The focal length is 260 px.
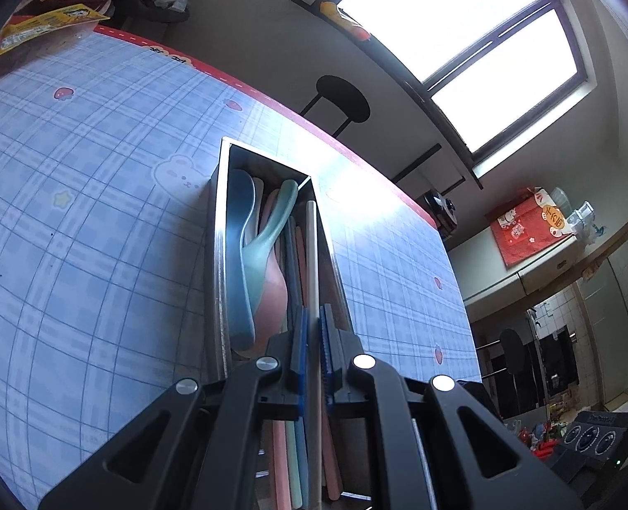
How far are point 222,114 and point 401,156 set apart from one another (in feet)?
4.039

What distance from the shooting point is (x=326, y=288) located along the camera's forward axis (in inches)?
7.39

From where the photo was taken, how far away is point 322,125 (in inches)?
42.26

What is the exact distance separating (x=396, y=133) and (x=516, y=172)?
100.5cm

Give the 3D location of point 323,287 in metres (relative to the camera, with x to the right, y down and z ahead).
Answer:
(0.007, 0.024, 0.190)

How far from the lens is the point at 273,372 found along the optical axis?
76 mm

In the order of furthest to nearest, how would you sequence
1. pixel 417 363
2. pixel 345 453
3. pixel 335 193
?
1. pixel 335 193
2. pixel 417 363
3. pixel 345 453

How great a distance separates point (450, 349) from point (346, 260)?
0.252 meters

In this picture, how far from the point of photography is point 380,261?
325mm

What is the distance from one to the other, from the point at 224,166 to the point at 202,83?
218 mm

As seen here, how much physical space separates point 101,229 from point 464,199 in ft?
6.136

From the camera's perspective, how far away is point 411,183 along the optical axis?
4.684ft

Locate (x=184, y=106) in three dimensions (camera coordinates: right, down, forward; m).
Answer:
(-0.145, -0.166, 0.223)

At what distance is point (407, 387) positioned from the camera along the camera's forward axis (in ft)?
0.238

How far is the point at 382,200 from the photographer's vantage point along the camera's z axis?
43.5 cm

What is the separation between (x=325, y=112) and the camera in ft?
3.338

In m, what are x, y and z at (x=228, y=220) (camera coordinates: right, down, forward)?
(-0.058, -0.023, 0.165)

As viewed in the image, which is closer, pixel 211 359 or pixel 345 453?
pixel 211 359

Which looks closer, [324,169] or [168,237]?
[168,237]

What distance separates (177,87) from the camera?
23.1cm

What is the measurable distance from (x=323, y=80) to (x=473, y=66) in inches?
35.87

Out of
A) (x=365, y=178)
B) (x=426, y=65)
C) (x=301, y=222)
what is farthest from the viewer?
(x=426, y=65)

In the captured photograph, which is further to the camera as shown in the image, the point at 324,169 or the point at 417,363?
the point at 324,169
